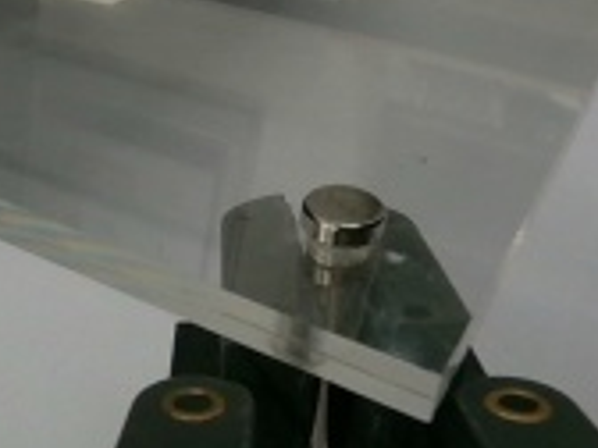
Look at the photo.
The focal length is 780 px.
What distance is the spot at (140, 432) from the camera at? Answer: 6.6 centimetres
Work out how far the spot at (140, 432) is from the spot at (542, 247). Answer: 11.9 centimetres
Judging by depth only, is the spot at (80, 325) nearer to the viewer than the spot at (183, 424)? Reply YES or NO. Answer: NO
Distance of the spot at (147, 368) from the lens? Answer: 15.2 centimetres
